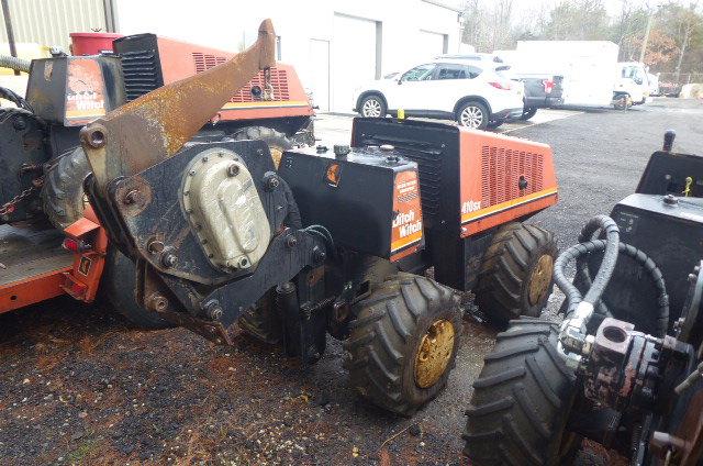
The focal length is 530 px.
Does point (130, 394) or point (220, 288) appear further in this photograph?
point (130, 394)

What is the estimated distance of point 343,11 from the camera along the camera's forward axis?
1870 cm

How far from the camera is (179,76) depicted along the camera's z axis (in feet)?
17.6

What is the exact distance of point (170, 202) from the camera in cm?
210

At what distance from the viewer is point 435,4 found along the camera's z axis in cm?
2419

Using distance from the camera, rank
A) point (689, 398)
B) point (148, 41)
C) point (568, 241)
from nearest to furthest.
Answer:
1. point (689, 398)
2. point (148, 41)
3. point (568, 241)

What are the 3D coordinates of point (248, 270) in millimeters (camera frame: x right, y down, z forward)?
(-475, 175, 2451)

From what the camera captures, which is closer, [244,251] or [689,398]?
[689,398]

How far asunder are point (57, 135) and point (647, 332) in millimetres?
4680

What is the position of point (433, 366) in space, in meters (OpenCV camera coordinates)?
(0.47, 0.77, 3.06)

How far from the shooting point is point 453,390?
11.0 feet

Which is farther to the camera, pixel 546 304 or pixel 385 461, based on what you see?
pixel 546 304

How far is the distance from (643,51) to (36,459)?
5158cm

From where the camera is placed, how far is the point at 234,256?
228cm

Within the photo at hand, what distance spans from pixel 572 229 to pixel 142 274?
5.77 meters

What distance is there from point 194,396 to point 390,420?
3.90 feet

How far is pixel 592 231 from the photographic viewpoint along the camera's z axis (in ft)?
8.58

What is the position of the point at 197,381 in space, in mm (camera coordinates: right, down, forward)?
(-976, 941, 3352)

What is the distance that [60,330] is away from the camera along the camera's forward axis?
13.0ft

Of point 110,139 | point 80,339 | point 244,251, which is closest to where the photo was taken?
point 110,139

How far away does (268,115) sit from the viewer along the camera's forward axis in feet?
20.4

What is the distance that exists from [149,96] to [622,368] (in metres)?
1.92

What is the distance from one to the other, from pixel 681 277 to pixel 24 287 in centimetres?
381
